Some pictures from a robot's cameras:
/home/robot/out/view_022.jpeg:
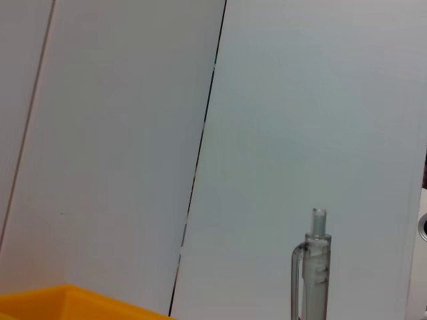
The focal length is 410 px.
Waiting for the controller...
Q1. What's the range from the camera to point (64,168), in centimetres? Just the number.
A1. 48.8

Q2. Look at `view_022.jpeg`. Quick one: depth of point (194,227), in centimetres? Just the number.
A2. 77.8

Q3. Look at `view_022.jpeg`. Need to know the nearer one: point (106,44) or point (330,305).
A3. point (106,44)

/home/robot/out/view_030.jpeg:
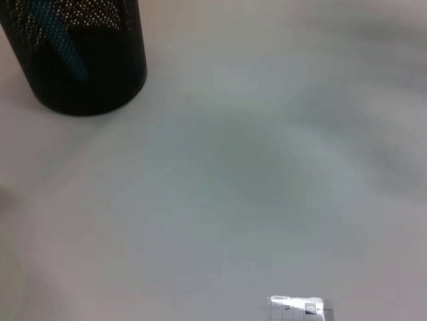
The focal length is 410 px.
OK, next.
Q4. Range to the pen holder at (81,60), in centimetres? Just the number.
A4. 23.4

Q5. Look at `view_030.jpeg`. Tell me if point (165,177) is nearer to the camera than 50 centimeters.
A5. Yes

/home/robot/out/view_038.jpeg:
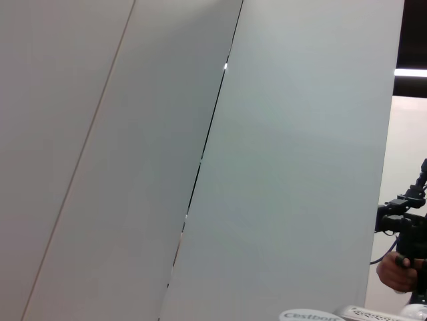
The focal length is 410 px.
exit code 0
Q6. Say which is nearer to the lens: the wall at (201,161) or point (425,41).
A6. wall at (201,161)

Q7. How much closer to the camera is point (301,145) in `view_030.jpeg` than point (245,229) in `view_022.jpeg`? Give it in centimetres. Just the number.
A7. 48.5

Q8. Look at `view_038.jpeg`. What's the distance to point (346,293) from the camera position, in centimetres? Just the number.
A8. 79.8

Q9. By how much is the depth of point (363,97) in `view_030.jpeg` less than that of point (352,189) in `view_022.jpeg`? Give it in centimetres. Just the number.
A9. 40.9

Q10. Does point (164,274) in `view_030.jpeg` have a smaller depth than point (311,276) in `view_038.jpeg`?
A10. Yes

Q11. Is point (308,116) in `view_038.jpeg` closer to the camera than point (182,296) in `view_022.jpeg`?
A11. No

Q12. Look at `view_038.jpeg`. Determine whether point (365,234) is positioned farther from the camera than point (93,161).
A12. Yes

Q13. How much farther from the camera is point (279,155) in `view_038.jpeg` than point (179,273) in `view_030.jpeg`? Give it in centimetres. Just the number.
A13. 68.7

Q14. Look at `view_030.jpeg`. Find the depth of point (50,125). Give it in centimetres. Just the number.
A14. 26.4

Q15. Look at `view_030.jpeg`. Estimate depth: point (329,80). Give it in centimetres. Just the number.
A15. 29.3

